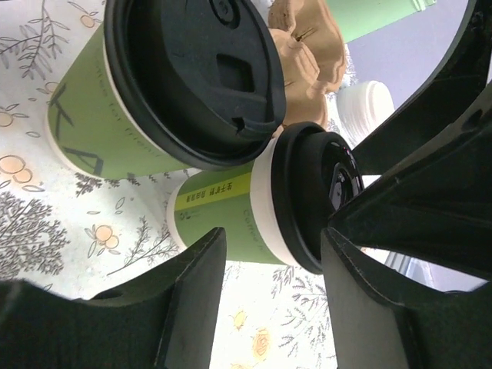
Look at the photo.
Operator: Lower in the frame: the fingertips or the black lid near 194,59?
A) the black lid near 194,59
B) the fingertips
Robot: B
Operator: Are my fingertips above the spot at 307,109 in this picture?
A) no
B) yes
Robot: A
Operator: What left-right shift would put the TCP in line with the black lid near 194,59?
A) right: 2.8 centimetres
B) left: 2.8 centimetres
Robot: B
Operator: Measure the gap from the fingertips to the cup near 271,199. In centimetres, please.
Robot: 2.0 centimetres
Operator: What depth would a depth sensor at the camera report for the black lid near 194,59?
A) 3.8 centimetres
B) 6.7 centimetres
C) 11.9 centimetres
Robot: C
